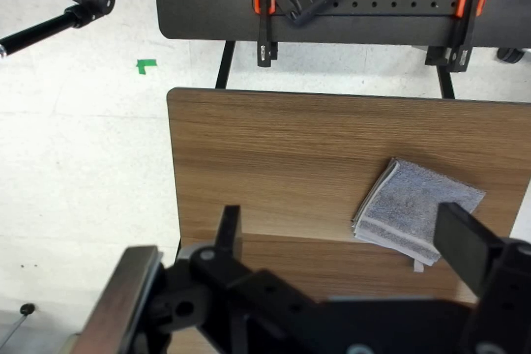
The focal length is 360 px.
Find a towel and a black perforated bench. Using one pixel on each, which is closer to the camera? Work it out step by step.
Towel: pixel (409, 201), depth ≈ 65.1 cm
Black perforated bench: pixel (382, 26), depth ≈ 55.5 cm
Comparison: 55.5 < 65.1
Closer: black perforated bench
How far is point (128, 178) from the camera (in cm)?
157.6
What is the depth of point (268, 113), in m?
0.633
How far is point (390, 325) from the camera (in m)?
0.086
